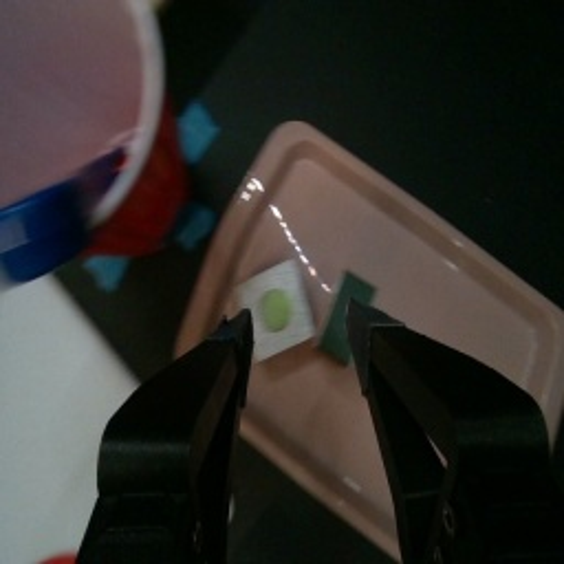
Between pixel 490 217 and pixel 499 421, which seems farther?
pixel 490 217

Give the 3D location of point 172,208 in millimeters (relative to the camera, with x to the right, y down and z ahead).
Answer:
(-65, -33, 201)

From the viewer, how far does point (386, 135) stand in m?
0.230

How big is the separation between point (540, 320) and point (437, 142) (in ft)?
0.352

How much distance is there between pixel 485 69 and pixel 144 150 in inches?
8.98

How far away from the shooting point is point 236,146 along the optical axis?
230 millimetres

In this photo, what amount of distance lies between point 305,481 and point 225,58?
21.3 centimetres

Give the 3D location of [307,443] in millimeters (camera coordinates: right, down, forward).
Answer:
(14, 74, 211)

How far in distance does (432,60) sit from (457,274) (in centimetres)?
11.2

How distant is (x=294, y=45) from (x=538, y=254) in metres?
0.194

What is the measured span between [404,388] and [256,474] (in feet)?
0.461

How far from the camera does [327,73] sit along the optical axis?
0.235m

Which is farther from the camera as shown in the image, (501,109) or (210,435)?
(501,109)

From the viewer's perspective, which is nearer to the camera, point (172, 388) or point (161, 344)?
point (172, 388)

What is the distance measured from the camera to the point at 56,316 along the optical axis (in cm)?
22.0

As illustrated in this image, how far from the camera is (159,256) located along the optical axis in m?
0.223

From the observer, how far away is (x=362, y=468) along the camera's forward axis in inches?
8.27

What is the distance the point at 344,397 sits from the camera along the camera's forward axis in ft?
0.702

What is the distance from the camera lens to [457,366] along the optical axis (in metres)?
0.088

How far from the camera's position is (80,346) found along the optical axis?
0.218 m

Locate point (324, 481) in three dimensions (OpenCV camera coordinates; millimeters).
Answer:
(25, 89, 206)
